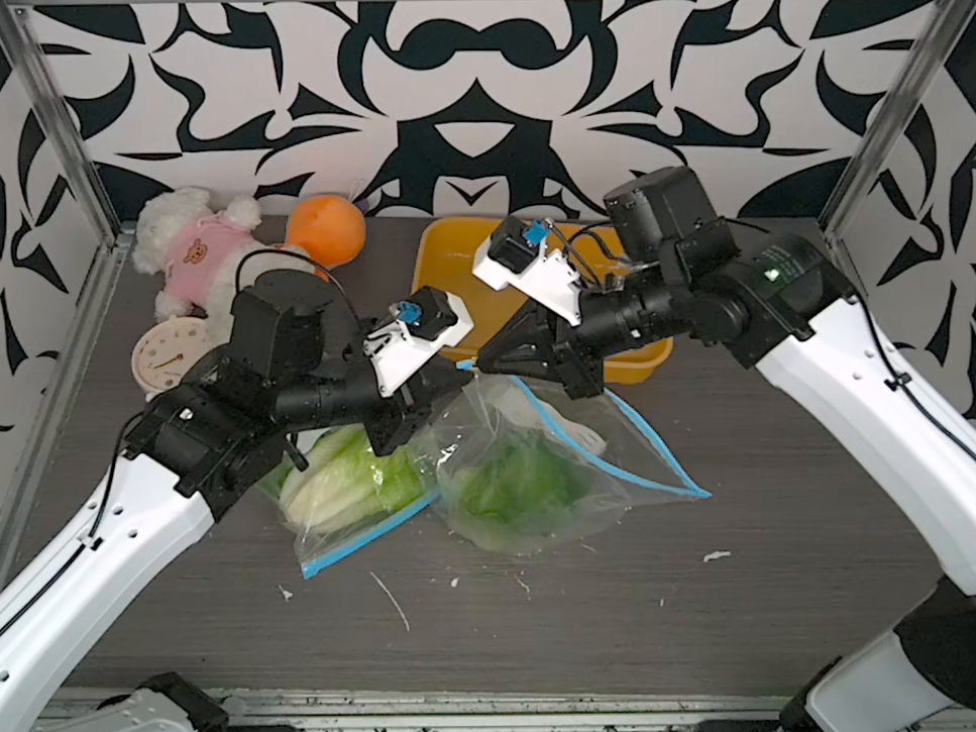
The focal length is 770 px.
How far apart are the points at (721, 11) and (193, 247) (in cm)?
78.4
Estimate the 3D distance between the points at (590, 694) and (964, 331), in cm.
66.0
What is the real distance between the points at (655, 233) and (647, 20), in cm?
57.8
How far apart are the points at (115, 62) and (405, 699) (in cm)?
88.2
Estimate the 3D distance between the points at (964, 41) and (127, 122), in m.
1.146
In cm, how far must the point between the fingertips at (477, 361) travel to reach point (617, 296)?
14.1
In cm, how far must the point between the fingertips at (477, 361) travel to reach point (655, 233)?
19.4
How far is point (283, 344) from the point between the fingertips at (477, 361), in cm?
19.7
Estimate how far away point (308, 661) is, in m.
0.828
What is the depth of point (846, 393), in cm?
46.4
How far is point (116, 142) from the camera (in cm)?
114.1
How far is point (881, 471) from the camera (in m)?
0.470
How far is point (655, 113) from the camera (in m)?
1.137
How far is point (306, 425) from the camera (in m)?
0.579
